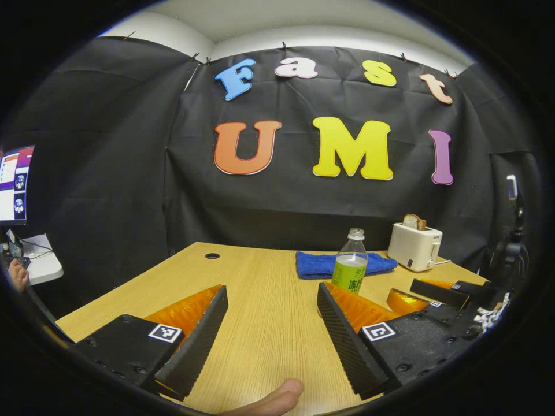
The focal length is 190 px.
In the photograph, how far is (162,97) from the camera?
0.614 metres

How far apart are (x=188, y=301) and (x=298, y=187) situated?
632 mm

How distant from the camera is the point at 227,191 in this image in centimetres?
72.7

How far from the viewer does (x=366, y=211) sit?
674mm

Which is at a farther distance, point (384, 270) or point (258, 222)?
point (258, 222)

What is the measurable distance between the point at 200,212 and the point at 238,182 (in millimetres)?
231

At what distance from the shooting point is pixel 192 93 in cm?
73.1

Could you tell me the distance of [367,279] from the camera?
463 millimetres

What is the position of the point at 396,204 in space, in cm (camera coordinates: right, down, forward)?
(49.6, -2.0, 65.7)

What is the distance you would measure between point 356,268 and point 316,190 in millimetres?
449

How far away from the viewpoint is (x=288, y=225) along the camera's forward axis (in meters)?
0.712

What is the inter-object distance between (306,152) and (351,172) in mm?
195

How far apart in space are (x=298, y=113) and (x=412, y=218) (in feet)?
2.198

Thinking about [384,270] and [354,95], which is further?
[354,95]

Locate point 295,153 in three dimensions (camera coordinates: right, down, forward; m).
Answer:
(0.073, -0.243, 0.700)

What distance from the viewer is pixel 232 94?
2.431ft

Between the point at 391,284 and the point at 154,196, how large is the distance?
0.962m

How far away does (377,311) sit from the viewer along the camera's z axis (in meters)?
0.084

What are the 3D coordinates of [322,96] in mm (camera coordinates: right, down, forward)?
(206, -564, 663)

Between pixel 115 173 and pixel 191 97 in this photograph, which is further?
pixel 191 97

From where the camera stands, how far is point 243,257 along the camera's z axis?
24.63 inches
